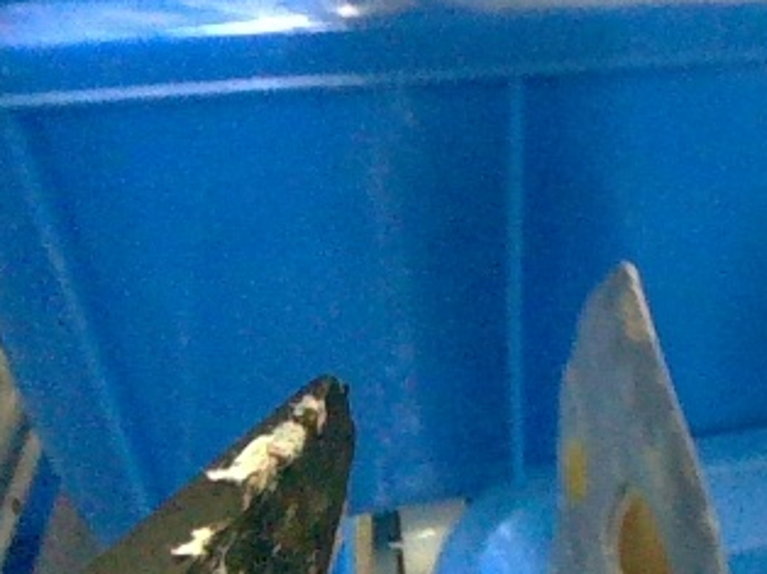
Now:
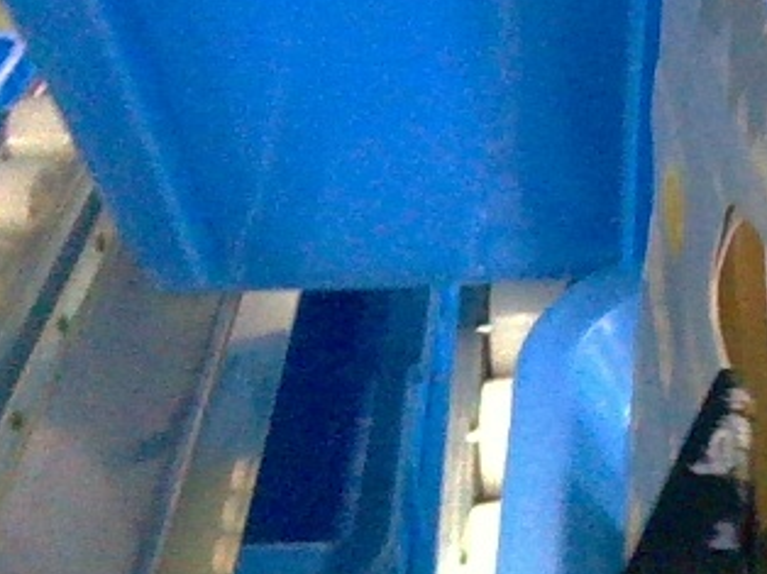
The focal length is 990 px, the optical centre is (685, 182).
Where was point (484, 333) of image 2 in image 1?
[397, 549]
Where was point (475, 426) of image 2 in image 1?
out of view
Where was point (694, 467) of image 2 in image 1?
on the gripper
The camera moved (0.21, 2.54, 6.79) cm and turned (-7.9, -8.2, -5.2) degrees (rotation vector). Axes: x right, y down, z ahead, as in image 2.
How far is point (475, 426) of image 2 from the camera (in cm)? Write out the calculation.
Same point in image 1: out of view, so can't triangulate
Depth ≈ 29.3 cm
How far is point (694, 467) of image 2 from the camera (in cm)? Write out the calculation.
Same point in image 1: it moves with the camera, so can't triangulate
Depth ≈ 7.8 cm
